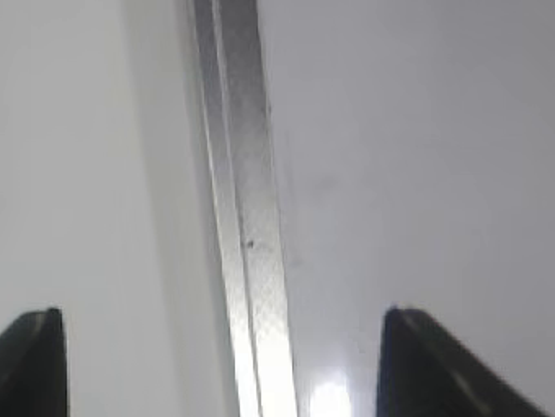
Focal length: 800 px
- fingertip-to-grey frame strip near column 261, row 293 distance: 117 mm.
